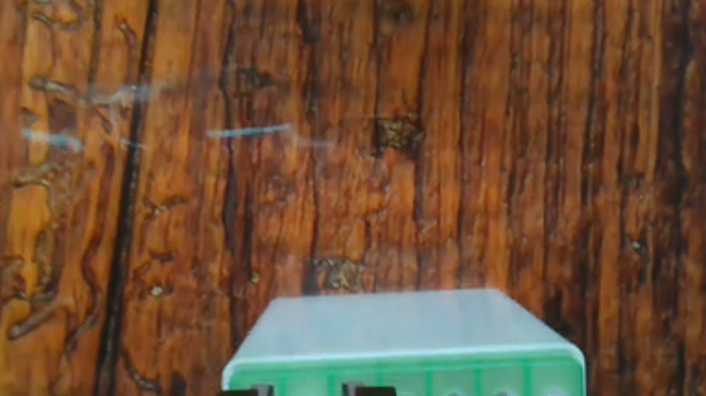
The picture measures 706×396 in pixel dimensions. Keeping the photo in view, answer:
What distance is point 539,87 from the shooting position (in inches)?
16.39

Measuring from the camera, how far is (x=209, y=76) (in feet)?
1.360

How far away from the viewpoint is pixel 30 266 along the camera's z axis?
1.382 ft

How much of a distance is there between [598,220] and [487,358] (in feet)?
0.507

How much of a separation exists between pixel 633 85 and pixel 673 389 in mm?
153

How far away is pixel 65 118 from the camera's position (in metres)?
0.415

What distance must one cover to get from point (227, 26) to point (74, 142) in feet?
0.320

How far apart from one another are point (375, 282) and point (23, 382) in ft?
0.616

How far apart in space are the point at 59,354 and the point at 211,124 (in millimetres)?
141

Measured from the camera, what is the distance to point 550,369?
292mm

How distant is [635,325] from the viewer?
0.425 meters

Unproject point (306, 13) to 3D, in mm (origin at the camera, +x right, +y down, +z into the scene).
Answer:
(-23, -92, 413)

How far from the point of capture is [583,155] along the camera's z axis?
0.419 metres

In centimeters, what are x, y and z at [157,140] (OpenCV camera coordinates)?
(-9.9, -2.9, 41.7)

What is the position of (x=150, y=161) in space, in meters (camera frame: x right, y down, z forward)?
(-0.103, -0.019, 0.417)

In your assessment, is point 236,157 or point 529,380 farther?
point 236,157

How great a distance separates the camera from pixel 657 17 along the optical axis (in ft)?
1.357

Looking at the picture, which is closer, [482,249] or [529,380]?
[529,380]

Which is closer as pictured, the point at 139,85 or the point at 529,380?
the point at 529,380

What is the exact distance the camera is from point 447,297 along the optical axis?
15.91 inches

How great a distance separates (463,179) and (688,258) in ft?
0.386
